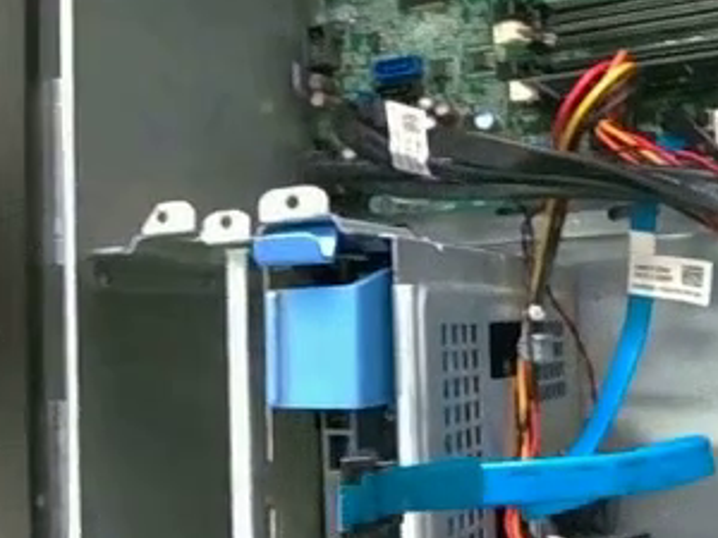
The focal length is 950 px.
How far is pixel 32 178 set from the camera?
0.226 m

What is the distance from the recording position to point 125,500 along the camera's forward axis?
24.3 centimetres

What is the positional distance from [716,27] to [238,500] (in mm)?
208

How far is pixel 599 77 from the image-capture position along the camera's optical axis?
0.257 meters

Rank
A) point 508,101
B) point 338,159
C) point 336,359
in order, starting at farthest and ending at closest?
1. point 508,101
2. point 338,159
3. point 336,359

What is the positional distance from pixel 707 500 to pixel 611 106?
0.144 metres

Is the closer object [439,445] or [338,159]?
[439,445]

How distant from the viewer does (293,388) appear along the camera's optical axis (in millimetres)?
206

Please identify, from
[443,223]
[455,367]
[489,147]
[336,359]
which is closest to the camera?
[336,359]

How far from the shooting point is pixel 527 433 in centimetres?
26.4

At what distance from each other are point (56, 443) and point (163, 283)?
0.061 metres

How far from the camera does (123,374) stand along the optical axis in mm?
246

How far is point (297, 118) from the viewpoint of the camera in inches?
14.01

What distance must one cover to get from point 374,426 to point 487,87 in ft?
0.558

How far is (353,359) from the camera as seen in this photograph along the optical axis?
20.1 cm

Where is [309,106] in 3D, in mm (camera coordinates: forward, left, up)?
(363, 18, 62)

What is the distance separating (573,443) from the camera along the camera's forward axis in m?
0.270

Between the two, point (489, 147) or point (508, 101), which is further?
point (508, 101)

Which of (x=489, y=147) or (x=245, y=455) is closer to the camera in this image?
(x=245, y=455)

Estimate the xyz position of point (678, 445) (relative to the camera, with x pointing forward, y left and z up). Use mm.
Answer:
(180, -62, -34)

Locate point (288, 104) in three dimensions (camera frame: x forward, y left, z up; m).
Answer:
(0.349, 0.025, 0.060)

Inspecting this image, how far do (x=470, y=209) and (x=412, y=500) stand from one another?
0.659 feet

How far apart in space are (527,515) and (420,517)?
5.4 centimetres
